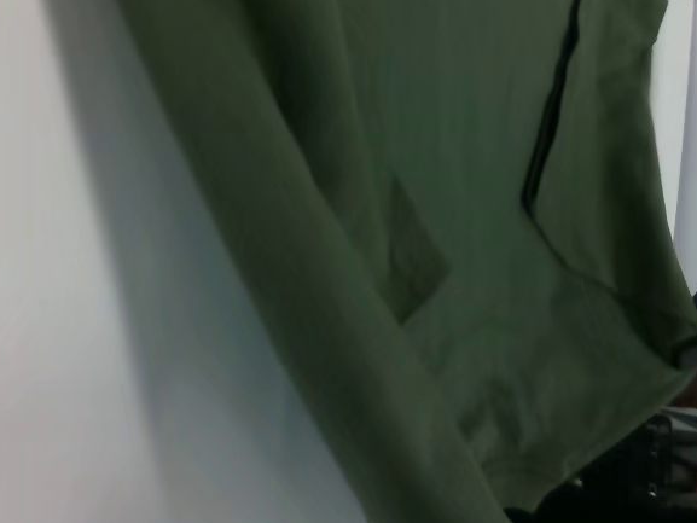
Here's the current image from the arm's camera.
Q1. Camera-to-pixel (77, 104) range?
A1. 19.6cm.

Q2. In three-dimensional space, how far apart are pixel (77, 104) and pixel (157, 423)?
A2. 9.9cm.

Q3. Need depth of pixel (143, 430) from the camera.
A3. 22.6cm.

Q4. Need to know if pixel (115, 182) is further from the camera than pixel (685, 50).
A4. No.

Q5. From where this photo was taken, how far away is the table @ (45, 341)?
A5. 19.5cm.

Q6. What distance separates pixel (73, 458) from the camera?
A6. 20.6cm.

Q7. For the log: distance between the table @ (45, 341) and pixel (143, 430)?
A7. 4.7cm.

